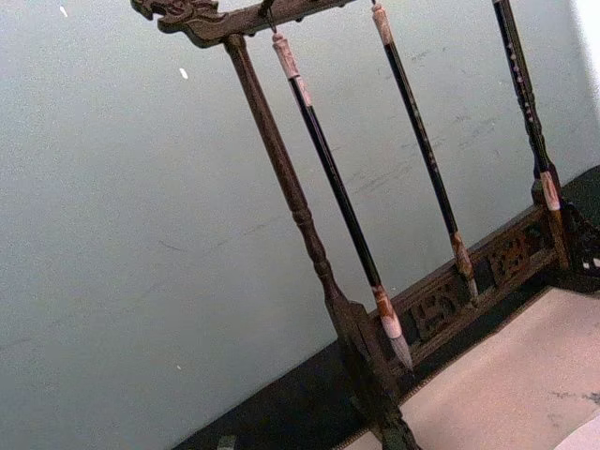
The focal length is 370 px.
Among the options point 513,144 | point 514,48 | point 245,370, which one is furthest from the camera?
point 513,144

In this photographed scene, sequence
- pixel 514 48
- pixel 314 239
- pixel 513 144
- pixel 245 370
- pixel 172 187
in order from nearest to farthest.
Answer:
pixel 314 239 < pixel 514 48 < pixel 172 187 < pixel 245 370 < pixel 513 144

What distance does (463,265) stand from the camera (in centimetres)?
31.0

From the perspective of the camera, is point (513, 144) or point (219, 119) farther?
point (513, 144)

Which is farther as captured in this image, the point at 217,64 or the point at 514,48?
the point at 217,64

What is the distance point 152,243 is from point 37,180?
0.117 metres

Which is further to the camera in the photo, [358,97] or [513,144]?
[513,144]

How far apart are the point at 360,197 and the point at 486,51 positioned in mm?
284

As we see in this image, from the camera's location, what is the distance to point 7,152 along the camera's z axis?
1.089 ft

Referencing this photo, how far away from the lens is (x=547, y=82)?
0.572 metres

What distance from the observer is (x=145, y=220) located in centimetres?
37.8

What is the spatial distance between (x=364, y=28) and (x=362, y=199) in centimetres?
20.8

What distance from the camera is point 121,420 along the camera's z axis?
40.2cm

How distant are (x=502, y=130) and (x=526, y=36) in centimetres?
14.6

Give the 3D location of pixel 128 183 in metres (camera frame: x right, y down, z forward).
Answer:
(-0.172, -0.036, 0.367)

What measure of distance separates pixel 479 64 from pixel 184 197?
0.439m

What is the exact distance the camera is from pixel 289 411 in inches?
16.03

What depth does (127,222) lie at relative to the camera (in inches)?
14.66

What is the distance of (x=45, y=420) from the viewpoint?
0.378 meters

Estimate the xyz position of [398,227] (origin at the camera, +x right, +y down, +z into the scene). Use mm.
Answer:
(128, 10, 487)

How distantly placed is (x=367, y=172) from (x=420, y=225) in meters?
0.109

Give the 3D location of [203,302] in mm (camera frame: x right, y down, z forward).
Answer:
(-109, 93, 412)

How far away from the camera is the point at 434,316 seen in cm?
31.0
